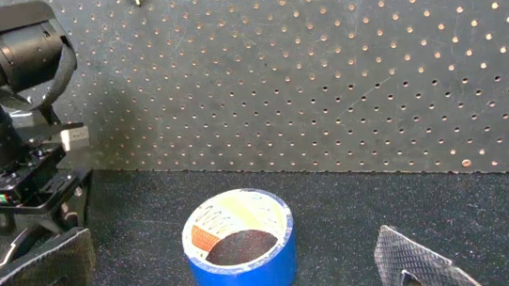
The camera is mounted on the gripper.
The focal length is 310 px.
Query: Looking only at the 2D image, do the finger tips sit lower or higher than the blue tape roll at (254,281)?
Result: Higher.
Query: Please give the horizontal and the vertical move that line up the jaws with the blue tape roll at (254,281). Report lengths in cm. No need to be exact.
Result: right 1, down 12
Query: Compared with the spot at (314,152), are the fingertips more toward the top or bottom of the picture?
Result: Bottom.
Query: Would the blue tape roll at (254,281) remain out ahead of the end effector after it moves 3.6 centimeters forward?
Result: Yes.
